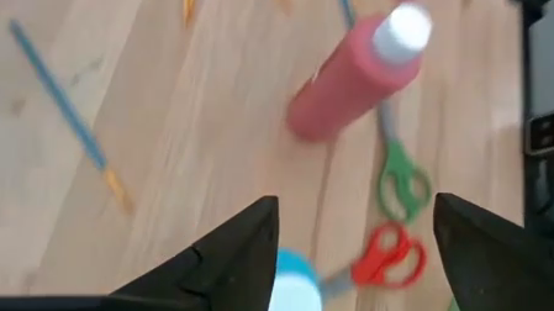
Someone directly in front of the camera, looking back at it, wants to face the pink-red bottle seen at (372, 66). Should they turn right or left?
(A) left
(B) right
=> (A) left
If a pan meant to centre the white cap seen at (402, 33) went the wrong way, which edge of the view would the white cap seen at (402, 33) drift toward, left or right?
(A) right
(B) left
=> (A) right
